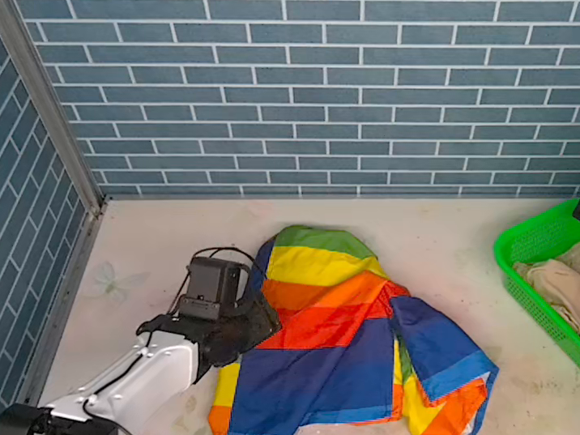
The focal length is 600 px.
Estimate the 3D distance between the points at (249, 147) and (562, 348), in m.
0.694
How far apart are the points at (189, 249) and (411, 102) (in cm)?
50.8
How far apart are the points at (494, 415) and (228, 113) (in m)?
0.715
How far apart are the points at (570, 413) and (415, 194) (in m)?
0.555
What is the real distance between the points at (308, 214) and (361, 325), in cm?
36.8
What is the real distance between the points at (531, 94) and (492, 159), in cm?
16.2
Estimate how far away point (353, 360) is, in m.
0.924
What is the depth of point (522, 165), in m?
1.226
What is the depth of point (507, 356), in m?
1.006
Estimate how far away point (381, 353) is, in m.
0.930
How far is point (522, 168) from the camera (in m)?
1.232
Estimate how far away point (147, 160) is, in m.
1.212
